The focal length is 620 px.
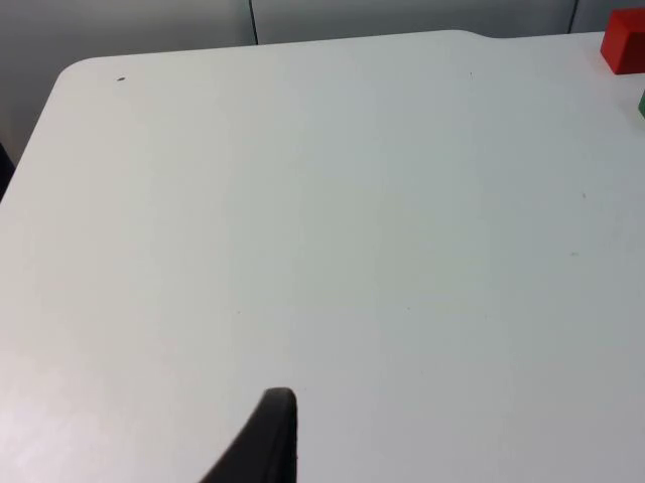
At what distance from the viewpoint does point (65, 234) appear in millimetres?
574

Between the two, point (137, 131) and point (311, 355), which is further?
point (137, 131)

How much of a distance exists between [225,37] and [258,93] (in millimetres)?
177

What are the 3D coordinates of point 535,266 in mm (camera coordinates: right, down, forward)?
(171, 11, 508)

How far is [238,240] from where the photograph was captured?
0.55 meters

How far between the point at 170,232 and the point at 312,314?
165mm

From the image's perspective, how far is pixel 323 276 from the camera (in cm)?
51.8

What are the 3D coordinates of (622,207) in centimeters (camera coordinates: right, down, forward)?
(25.9, -3.9, 54.6)

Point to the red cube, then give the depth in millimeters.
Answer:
(624,41), 654 millimeters

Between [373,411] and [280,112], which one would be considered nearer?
[373,411]

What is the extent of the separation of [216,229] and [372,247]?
144 millimetres

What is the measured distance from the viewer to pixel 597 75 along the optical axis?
2.241 feet

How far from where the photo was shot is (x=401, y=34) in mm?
771

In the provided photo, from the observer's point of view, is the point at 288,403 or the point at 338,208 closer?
the point at 288,403

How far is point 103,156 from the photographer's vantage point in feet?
2.13

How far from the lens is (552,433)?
0.41 meters

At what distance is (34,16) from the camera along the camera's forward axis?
0.82 meters

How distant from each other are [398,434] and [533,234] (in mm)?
219
